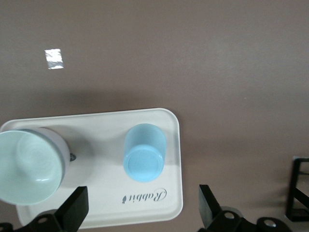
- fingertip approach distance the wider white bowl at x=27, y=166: 6.1 in.
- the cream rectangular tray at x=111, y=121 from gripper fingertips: 7.3 in.
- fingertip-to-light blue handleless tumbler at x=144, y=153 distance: 3.5 in.
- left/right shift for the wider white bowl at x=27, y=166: Left: 8.4 in.
